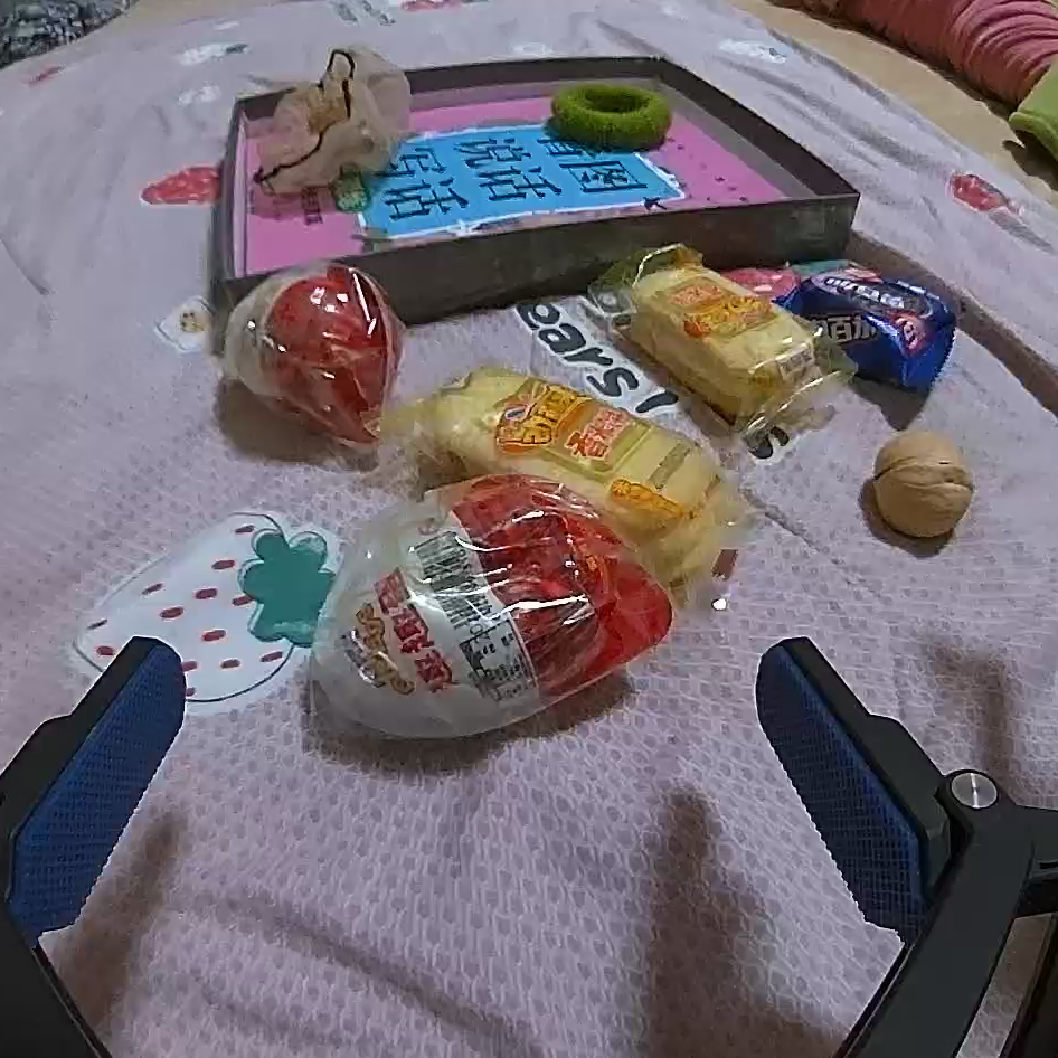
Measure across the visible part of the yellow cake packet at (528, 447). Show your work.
Real size: about 9.6 cm
Endpoints: (417, 400), (731, 535)
Size in pixels = sqrt((731 - 417)^2 + (535 - 400)^2) = 342 px
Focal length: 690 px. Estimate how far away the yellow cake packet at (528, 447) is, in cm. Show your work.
Depth = focal length * real size / size in pixels = 690 * 9.6 / 342 = 19.4 cm
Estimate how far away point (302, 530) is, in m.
0.191
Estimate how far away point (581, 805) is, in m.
0.134
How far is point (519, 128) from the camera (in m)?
0.400
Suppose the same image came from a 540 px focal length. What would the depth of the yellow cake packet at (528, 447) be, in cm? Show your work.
Depth = focal length * real size / size in pixels = 540 * 9.6 / 342 = 15.2 cm
